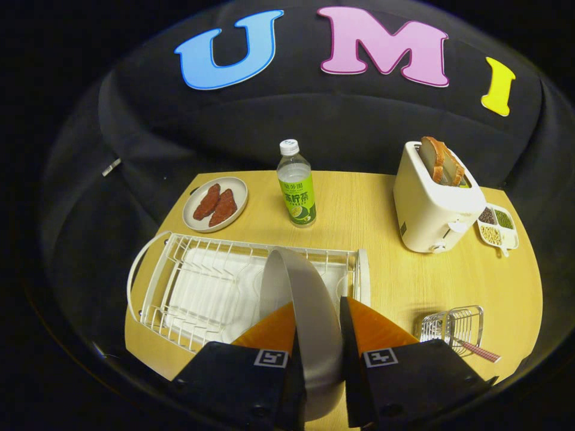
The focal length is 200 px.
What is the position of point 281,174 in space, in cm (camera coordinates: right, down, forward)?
(-1.1, -8.0, 32.8)

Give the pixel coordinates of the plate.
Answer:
(303, 299)

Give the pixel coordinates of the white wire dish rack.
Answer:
(202,287)

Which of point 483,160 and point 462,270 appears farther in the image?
point 483,160

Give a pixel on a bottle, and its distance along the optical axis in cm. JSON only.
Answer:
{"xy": [296, 185], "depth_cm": 33.0}

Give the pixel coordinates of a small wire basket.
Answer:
(458,328)

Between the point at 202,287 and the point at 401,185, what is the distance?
1.595 feet

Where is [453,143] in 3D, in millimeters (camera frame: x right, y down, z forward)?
(502, -277, 414)

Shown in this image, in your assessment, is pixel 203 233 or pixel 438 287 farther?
pixel 203 233

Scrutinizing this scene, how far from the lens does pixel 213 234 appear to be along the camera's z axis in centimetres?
45.5

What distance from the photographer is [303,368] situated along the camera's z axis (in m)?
0.059

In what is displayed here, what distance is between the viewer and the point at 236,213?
46.1 centimetres

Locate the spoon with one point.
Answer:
(480, 351)

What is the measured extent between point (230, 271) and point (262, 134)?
42.6 centimetres

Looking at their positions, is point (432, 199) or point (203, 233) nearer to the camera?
point (432, 199)

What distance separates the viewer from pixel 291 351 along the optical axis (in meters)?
0.071

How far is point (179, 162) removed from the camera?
0.652 m

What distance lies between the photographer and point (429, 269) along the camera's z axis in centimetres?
29.8

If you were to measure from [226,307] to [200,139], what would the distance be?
0.565 m

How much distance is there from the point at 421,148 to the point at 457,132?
307 millimetres

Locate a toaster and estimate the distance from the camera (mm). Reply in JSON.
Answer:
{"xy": [434, 203], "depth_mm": 228}

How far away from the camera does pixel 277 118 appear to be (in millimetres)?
478

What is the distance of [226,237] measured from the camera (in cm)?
44.2
